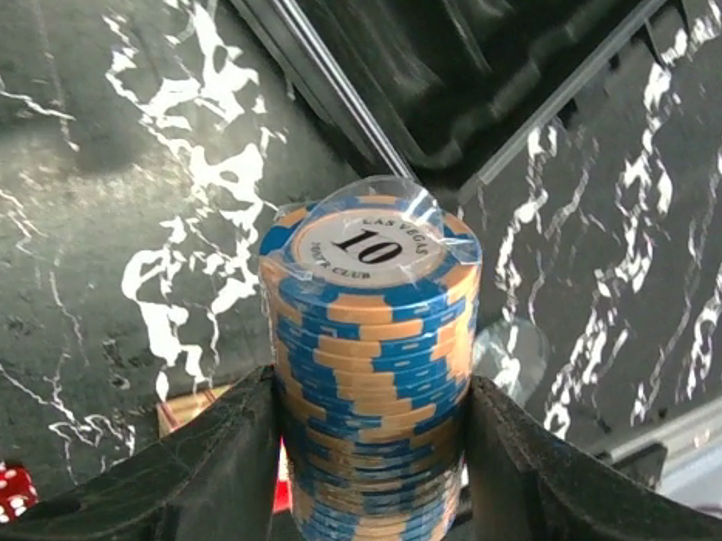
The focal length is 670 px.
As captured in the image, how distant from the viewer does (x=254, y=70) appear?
24.9cm

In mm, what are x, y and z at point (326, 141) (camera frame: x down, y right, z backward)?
(-52, -14, -276)

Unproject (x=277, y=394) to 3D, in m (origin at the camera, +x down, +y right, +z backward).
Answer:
(0.025, -0.017, -0.135)

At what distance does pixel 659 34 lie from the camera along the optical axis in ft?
1.05

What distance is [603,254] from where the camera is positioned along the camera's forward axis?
1.323 ft

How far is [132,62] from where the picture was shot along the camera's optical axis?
8.93 inches

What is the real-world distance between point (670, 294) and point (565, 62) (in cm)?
26.1

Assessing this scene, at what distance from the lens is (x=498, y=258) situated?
0.36 meters

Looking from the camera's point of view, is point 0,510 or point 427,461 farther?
point 0,510

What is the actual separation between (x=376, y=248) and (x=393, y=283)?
1.0 cm

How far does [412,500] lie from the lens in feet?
0.43

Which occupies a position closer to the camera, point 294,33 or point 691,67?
point 294,33

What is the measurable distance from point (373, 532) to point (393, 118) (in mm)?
155

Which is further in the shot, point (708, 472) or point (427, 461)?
point (708, 472)

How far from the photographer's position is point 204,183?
10.07 inches

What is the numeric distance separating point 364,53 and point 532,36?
0.229ft

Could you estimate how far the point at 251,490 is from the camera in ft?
0.36

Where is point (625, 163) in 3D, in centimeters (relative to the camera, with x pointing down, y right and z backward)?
(-6.1, 15.1, -38.1)

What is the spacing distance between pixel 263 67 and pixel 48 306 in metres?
0.12

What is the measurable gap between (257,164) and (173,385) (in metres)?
0.10

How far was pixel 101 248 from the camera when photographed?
0.804ft

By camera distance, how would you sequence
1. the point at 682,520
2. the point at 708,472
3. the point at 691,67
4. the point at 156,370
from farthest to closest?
the point at 708,472 > the point at 691,67 > the point at 156,370 > the point at 682,520

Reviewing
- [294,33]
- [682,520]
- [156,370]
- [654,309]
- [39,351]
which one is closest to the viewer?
[682,520]
